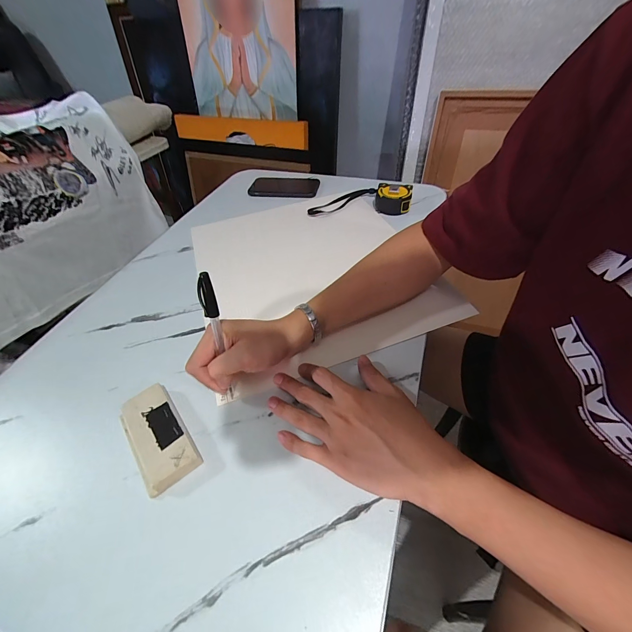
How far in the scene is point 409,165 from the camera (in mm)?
941

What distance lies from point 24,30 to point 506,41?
221.0 centimetres

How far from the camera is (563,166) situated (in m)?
0.23

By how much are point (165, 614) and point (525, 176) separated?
1.477ft

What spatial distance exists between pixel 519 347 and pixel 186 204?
4.788 feet

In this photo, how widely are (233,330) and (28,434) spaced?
26.2cm

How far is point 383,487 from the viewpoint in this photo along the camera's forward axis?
0.26 m

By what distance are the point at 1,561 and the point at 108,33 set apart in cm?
210.2

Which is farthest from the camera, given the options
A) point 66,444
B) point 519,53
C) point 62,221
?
point 519,53

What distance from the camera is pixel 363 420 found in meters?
0.27

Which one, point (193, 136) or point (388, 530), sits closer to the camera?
point (388, 530)

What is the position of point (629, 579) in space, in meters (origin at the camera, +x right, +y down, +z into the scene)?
(0.210, 0.177, 0.204)

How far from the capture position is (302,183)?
676mm

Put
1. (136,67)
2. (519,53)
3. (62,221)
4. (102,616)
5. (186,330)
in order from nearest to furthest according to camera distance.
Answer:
(102,616)
(186,330)
(62,221)
(519,53)
(136,67)

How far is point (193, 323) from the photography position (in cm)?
41.9

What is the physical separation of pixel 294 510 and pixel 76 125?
73.5 centimetres

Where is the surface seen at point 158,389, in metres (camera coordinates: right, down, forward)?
(-0.173, 0.080, 0.334)

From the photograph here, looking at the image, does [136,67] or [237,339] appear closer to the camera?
[237,339]

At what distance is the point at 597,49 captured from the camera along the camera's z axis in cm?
19.6

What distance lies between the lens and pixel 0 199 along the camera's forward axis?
46.2 cm

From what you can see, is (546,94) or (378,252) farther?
(378,252)

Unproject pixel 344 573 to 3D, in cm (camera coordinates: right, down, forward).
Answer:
(2.3, 20.3, 23.9)

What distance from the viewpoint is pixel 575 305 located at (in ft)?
0.92
